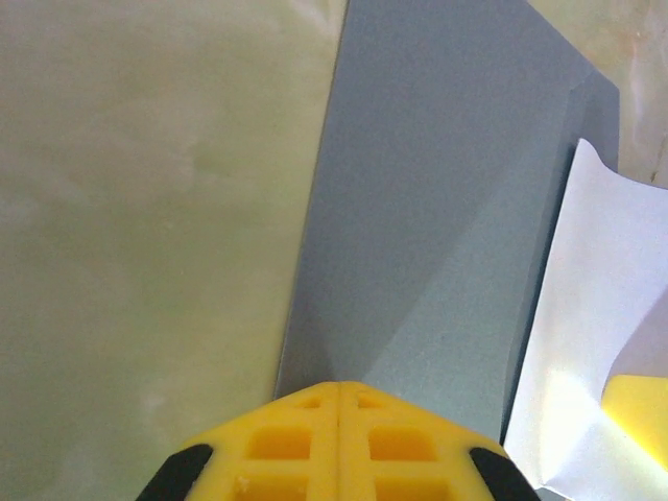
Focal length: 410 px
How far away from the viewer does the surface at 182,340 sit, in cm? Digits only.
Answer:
7.5
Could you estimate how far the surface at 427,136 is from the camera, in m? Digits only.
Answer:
0.104
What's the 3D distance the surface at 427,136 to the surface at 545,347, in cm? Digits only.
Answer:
8.9
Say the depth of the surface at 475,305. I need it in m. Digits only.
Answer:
0.122
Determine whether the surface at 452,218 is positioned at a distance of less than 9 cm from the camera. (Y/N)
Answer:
N.
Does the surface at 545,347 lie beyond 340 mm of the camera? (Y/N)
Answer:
N.
